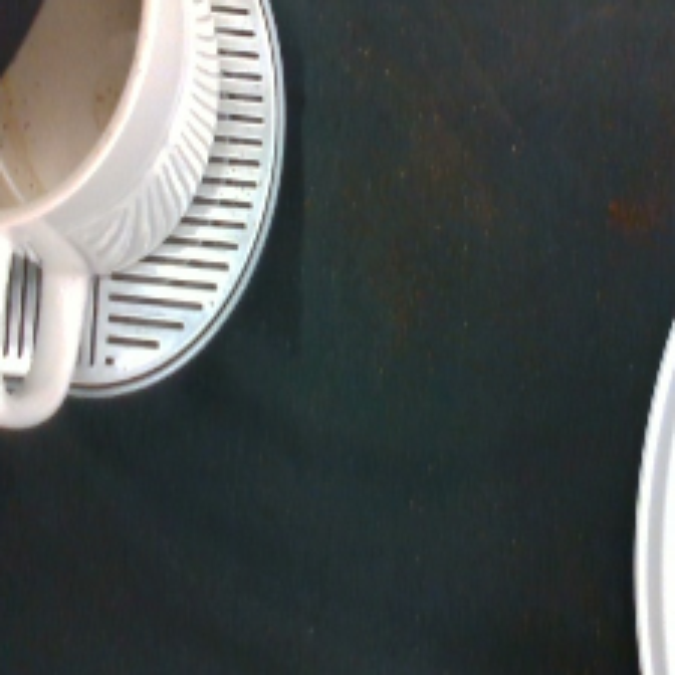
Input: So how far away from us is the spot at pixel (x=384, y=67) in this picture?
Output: 12.7 in.
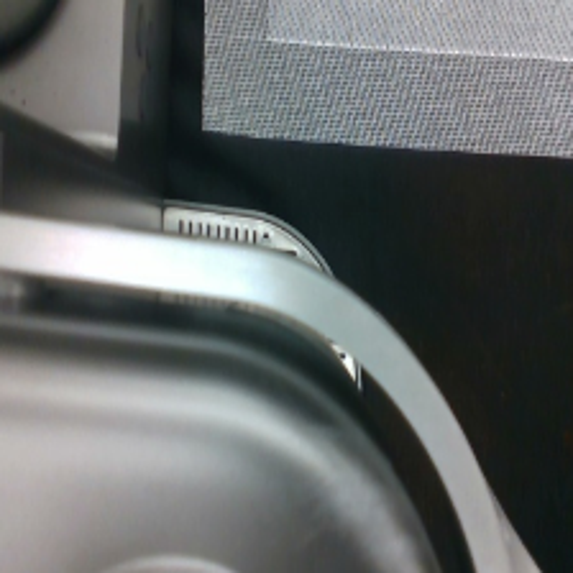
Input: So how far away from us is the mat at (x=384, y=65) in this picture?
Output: 16.2 in.
